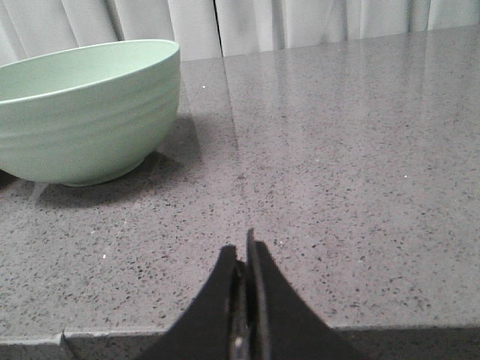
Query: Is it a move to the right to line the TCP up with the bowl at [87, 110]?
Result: No.
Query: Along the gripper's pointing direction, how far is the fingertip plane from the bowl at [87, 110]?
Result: Around 15.3 centimeters to go.
